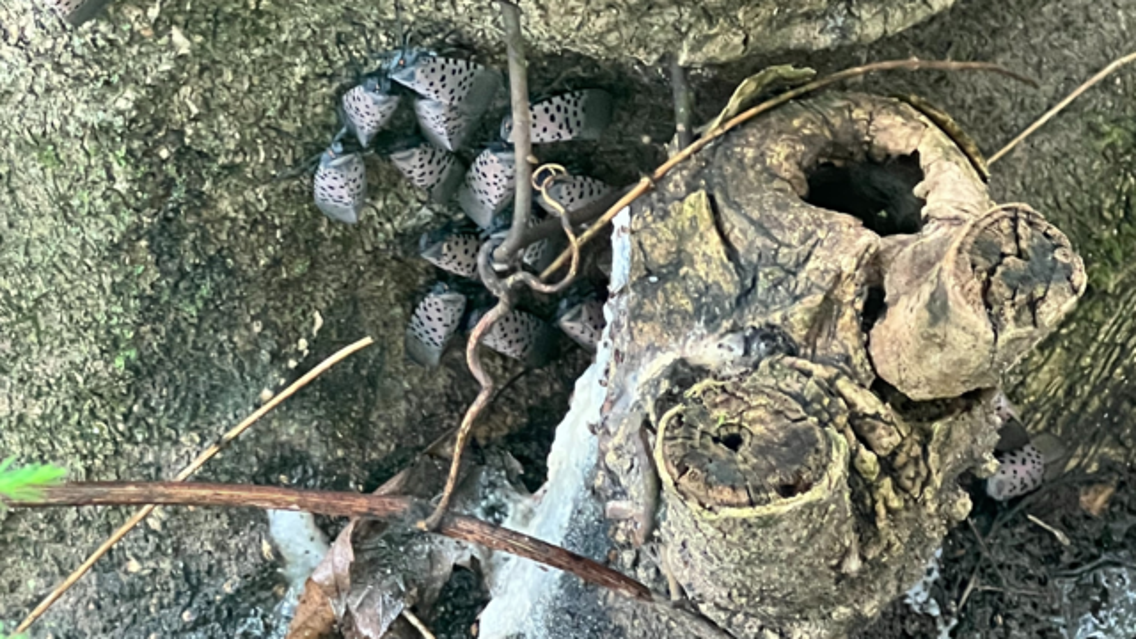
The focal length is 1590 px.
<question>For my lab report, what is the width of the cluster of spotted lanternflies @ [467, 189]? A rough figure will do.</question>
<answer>About 7 cm.</answer>
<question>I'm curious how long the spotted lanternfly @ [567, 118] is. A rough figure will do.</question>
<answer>About 3 cm.</answer>
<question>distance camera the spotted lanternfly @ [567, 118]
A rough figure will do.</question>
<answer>About 39 cm.</answer>
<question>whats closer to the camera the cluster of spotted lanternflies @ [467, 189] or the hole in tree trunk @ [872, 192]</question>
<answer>The hole in tree trunk.</answer>
